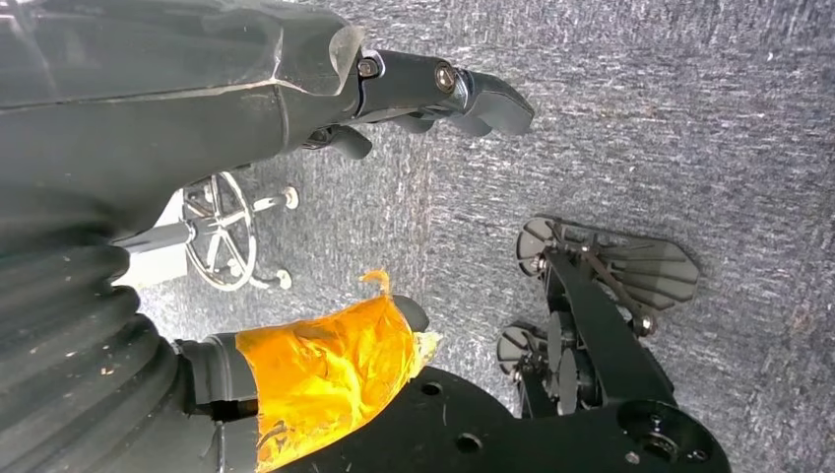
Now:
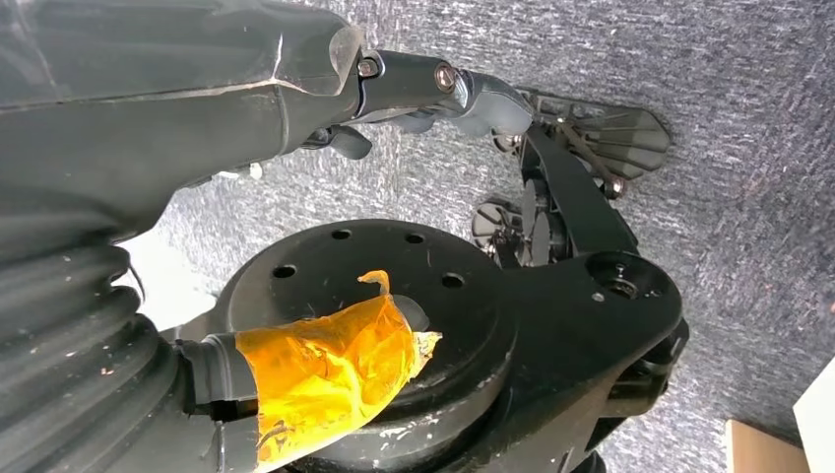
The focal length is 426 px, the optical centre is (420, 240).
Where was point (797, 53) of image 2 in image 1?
[818, 194]
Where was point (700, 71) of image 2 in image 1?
[722, 207]
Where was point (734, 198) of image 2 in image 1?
[778, 335]
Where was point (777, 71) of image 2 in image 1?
[801, 210]
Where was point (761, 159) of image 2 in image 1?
[801, 295]
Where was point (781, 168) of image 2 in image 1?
[825, 305]
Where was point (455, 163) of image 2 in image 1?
[480, 284]
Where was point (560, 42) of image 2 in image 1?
[582, 176]
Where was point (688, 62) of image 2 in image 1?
[709, 198]
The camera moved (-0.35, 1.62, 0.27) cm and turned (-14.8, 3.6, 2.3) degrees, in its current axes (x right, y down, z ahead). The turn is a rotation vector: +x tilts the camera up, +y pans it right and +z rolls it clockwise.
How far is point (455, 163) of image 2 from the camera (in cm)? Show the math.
Same point in image 1: (480, 284)
Lens distortion: small
Without the rotation = (480, 284) rotated by (14.8, -3.6, -2.3) degrees = (453, 171)
Parallax in y = 171 - 163 = 8 px, too small to triangulate
Estimated depth ≈ 75.4 cm
